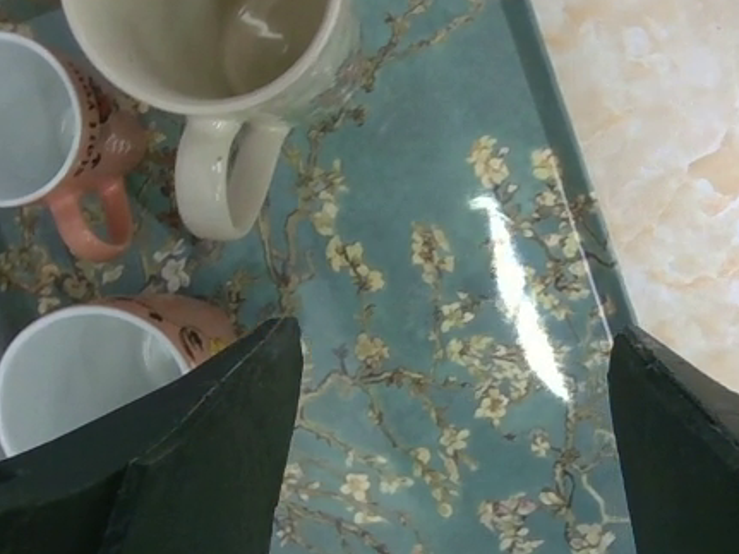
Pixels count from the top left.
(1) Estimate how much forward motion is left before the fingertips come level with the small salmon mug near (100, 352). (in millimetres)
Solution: 100 millimetres.
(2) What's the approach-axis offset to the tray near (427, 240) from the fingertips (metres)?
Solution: 0.167 metres.
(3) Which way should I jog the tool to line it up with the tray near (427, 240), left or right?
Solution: Left.
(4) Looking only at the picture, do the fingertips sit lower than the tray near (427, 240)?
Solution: Yes.
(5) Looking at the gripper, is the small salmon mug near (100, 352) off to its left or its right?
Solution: Left.
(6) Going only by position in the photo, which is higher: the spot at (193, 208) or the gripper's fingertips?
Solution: The spot at (193, 208).
